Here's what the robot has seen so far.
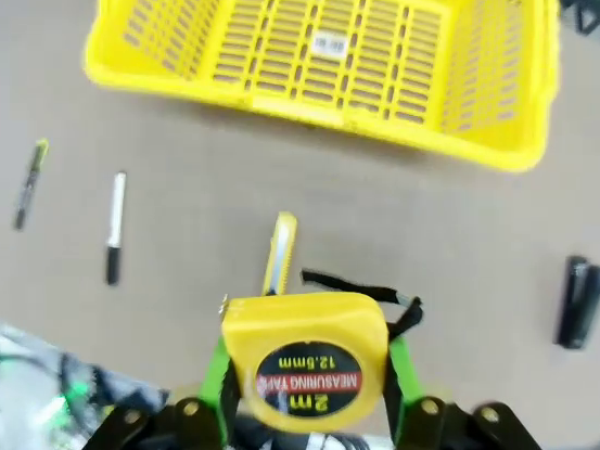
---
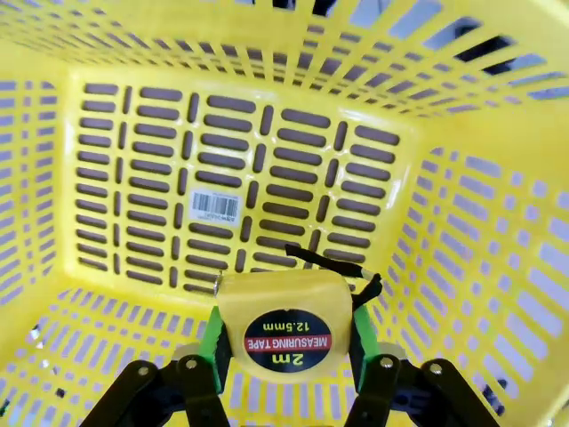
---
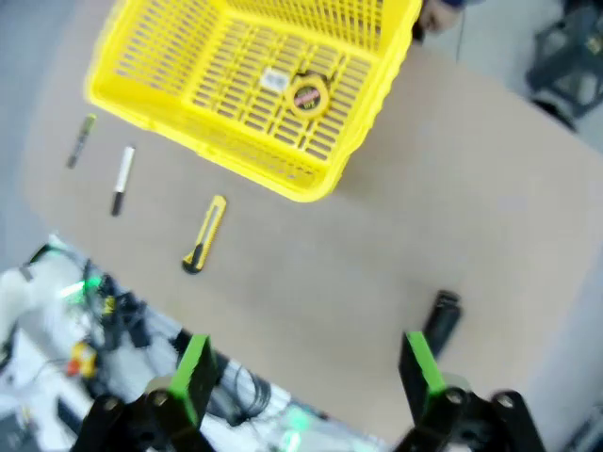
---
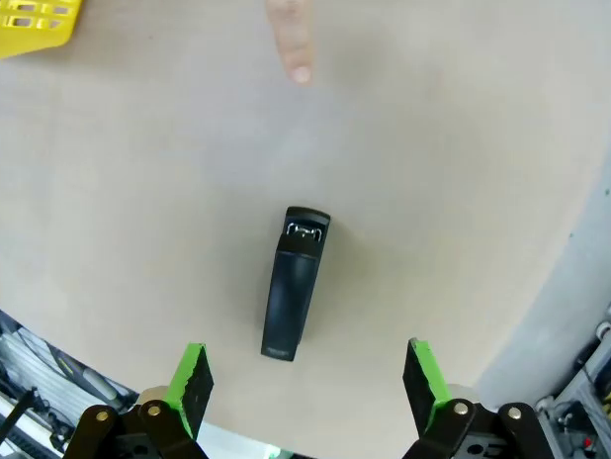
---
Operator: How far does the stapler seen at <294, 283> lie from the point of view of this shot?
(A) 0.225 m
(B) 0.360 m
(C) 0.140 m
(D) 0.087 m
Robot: A
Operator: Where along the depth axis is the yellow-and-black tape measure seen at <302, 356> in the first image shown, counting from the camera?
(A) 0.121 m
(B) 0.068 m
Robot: A
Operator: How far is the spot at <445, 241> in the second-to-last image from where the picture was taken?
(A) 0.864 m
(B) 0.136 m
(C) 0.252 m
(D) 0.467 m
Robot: D
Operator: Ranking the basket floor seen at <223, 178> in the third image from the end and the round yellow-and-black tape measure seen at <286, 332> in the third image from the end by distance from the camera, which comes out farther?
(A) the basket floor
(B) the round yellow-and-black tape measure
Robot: A
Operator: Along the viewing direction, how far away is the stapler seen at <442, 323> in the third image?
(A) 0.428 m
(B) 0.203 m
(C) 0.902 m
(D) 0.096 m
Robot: A
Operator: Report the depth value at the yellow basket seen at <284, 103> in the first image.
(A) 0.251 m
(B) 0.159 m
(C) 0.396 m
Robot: A
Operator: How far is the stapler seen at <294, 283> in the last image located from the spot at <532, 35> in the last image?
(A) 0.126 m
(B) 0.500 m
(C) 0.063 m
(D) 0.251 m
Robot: D
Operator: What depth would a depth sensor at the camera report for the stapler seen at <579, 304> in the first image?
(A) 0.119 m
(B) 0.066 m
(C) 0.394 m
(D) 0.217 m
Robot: C
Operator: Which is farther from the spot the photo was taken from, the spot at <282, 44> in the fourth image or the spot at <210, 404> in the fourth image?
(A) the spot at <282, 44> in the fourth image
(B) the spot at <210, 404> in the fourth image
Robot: B
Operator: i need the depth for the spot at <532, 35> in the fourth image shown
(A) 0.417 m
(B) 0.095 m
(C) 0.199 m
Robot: C
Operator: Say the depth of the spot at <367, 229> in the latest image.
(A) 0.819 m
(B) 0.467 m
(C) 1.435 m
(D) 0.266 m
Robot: D
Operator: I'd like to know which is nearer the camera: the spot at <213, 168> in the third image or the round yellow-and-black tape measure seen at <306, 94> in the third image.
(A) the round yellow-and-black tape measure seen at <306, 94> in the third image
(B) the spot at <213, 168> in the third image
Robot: A
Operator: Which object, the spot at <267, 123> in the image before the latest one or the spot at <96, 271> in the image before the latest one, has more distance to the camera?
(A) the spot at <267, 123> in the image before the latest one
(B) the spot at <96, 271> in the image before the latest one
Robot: B
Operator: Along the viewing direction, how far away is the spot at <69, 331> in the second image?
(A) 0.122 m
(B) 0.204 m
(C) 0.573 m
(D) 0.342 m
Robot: B
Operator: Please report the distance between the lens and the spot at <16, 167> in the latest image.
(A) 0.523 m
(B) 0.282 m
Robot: B
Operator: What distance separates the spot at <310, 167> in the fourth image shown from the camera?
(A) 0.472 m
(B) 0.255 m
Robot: B
